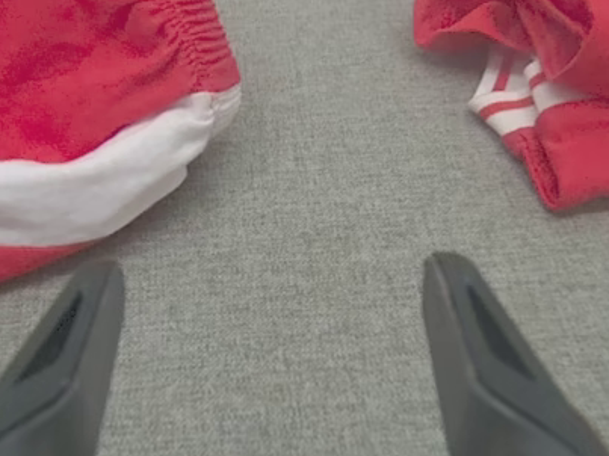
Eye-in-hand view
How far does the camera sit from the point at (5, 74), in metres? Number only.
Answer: 0.179
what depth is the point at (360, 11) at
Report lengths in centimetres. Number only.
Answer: 26.5
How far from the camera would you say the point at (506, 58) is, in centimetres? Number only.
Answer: 22.7
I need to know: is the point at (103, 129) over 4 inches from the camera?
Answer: Yes.
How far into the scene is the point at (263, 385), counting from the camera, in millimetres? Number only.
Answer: 157
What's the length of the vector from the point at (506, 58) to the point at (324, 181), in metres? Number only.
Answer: 0.074
